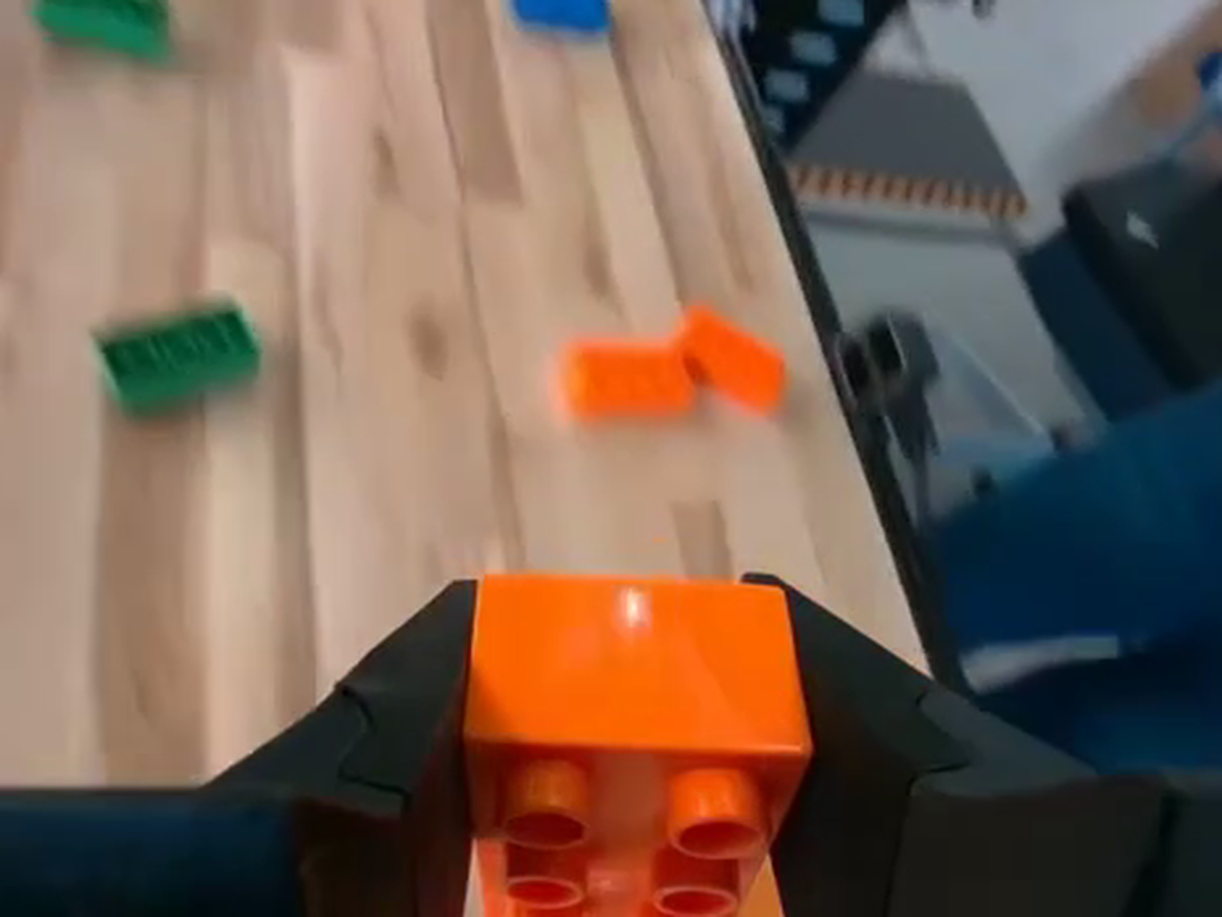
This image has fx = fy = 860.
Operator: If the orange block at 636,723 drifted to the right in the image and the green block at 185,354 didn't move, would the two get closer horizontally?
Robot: no
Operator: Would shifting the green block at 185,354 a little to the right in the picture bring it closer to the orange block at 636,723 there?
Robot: yes
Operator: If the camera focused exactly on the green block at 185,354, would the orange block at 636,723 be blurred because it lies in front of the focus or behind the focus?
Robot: in front of the focus
